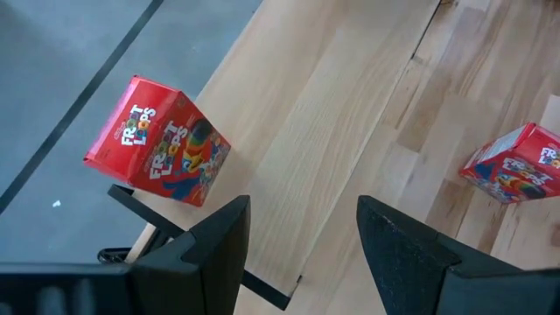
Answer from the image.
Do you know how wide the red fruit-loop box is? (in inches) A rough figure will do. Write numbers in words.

three inches

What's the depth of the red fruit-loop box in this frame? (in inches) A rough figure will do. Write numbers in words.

eight inches

